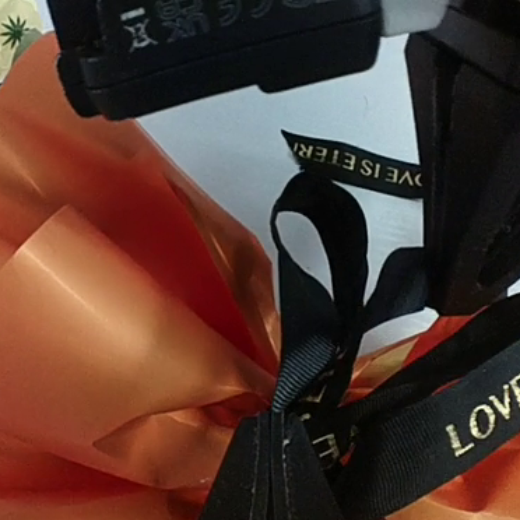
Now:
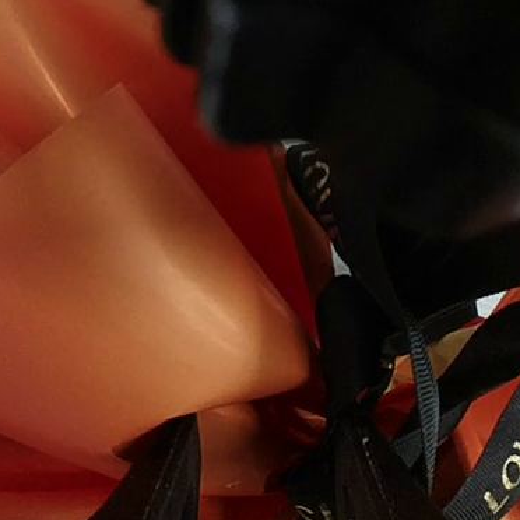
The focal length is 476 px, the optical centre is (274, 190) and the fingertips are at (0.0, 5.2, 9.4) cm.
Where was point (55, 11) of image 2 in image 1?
[39, 145]
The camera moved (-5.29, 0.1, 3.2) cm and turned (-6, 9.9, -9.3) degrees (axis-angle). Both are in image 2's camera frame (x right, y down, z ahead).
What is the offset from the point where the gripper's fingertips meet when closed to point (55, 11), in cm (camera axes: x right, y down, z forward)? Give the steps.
In image 1: (39, 145)
Lens distortion: large, but it mostly cancels out here
With the camera's turn undone = (39, 145) rotated by (6, -9.9, 9.3) degrees = (-64, 36)
Shift in x = -64 - 55 = -119 px
Pixels from centre = -64 - 274 = -338 px
Depth = (focal length * move right - pixels from centre * move ahead) / shift = (476 * (-5.29) - (-338) * 3.2) / (-119) = (-2518.04 - (-1081.6)) / (-119) = -1436.44 / (-119) = 12.1 cm
Right of the camera: about -6.3 cm
Down from the camera: about -5.1 cm
From the fingertips = (right, down, depth) - fingertips = (-6.3, -5.1, 12.1) - (0.0, 5.2, 9.4) = (-6.3, -10.3, 2.7) cm
Is that point where the fingertips would close? no
